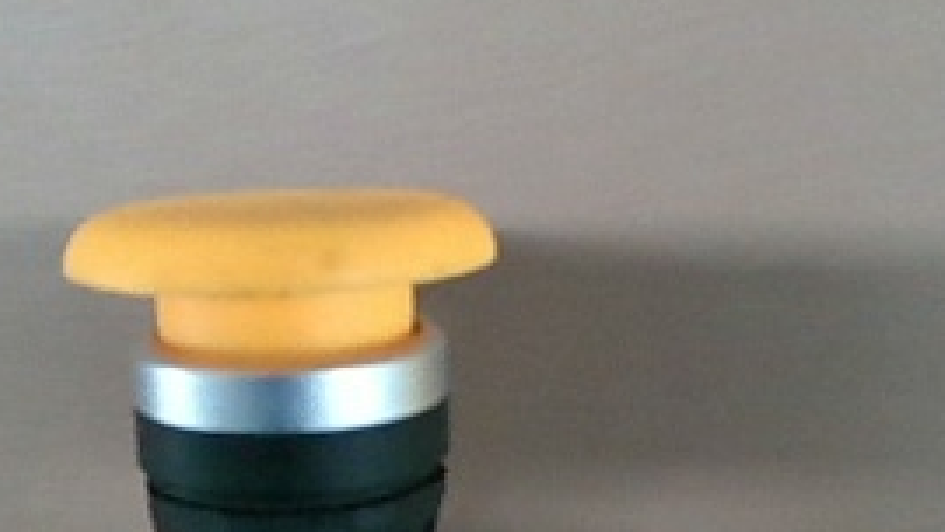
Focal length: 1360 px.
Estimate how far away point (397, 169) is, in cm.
17.8
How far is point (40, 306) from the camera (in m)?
0.181
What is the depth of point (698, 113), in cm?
17.6
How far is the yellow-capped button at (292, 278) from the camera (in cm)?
11.6
